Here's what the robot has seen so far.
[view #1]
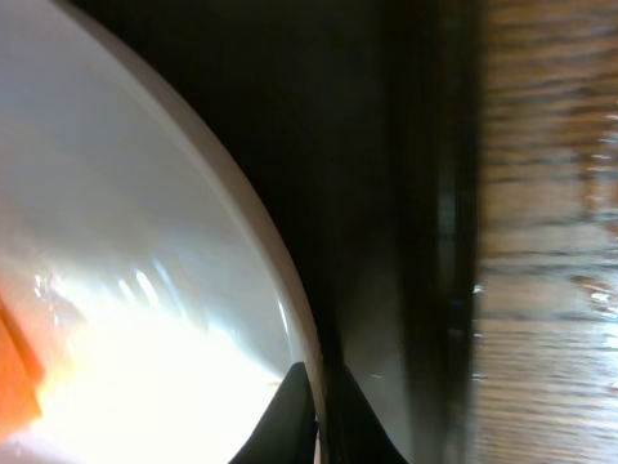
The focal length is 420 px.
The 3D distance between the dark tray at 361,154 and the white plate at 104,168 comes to 6.2 cm.
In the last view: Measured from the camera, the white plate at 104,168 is 9.9 cm away.
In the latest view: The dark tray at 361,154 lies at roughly 7.6 cm from the camera.
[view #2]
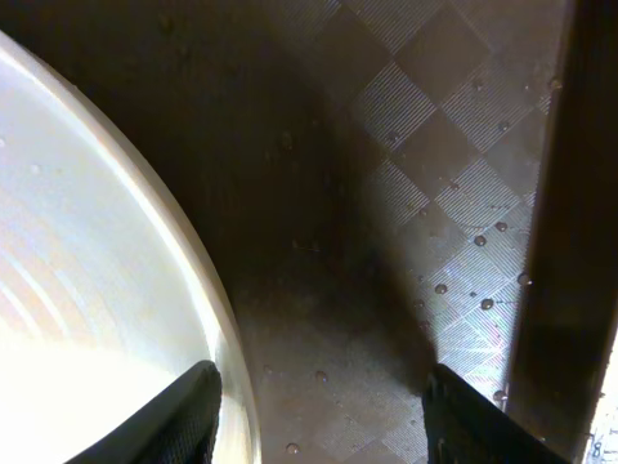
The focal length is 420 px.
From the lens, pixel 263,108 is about 8.3 cm away.
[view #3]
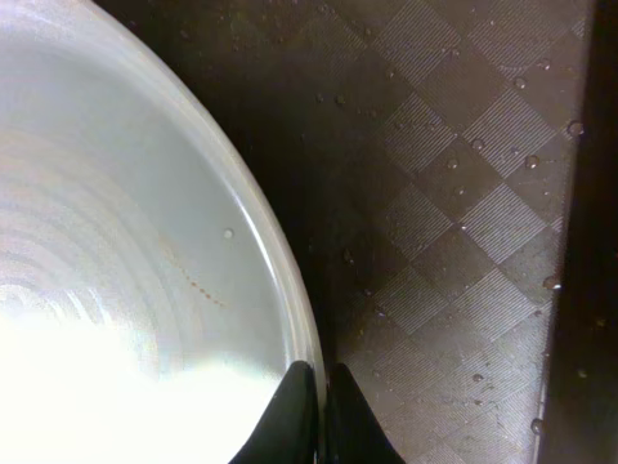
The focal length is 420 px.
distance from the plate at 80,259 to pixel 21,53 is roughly 5.1 cm
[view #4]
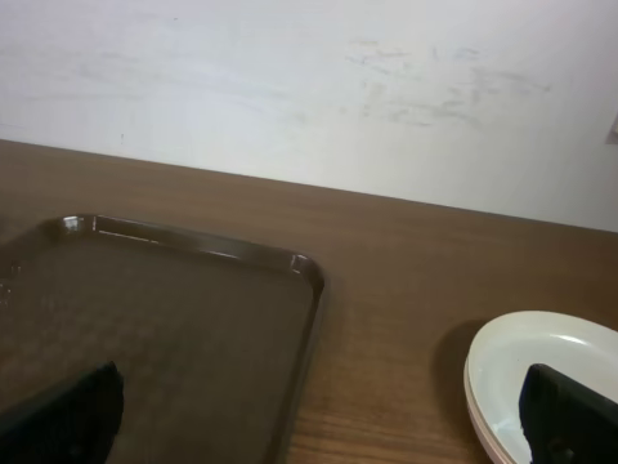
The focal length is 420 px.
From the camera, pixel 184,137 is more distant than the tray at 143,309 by 26.9 cm.
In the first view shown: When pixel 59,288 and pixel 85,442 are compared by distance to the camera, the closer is pixel 59,288.
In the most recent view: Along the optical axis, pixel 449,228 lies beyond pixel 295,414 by 28.4 cm.
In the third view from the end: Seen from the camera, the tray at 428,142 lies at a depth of 8.2 cm.
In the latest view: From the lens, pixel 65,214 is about 48.0 cm away.
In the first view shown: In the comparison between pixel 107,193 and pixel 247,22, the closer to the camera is pixel 247,22.
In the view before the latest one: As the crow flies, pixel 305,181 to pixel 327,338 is 3.8 cm.
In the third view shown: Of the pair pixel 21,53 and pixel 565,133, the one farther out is pixel 21,53.
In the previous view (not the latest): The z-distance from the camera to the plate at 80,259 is 11.0 cm.
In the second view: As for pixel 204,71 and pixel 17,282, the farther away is pixel 17,282.
